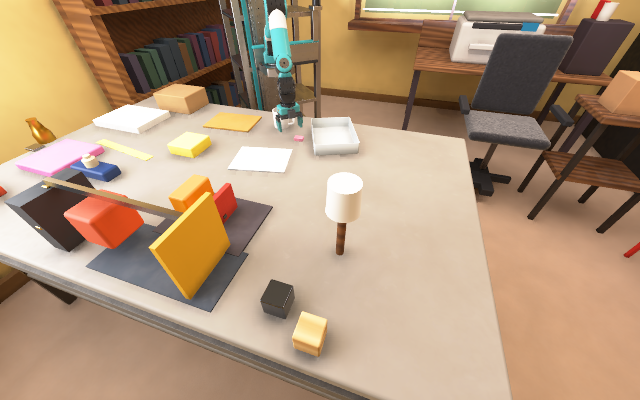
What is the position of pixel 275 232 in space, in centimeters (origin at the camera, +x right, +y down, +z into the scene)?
(-14.0, 10.3, 80.7)

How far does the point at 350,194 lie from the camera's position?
0.550 m

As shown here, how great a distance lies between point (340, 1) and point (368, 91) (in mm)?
1088

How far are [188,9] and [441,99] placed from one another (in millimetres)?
2963

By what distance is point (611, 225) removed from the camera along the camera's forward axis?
5.583 feet

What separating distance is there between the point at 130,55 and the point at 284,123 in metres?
1.188

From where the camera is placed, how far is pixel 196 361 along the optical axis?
3.914ft

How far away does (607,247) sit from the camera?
167.2 centimetres

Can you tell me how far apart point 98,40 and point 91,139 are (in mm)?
644

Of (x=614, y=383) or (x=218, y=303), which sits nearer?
(x=218, y=303)

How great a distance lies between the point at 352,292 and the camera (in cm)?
65.6

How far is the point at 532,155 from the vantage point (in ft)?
8.201

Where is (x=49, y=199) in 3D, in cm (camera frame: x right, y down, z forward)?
(-71.6, -0.1, 67.7)

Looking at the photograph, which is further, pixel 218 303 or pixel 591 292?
pixel 591 292

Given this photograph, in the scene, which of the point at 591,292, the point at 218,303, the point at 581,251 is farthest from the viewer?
the point at 581,251

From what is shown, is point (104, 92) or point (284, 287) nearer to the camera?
point (284, 287)

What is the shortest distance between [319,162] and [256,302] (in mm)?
642

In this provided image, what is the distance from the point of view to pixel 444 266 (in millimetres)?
713

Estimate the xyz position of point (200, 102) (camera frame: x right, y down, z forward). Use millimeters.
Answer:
(-709, -578, 1517)

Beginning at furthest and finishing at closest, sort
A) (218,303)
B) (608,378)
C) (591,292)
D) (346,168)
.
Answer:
(591,292), (608,378), (346,168), (218,303)

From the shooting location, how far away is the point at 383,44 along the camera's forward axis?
3163 mm

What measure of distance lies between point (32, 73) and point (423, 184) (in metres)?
2.086

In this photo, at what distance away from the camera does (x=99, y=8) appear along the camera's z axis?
1381 mm
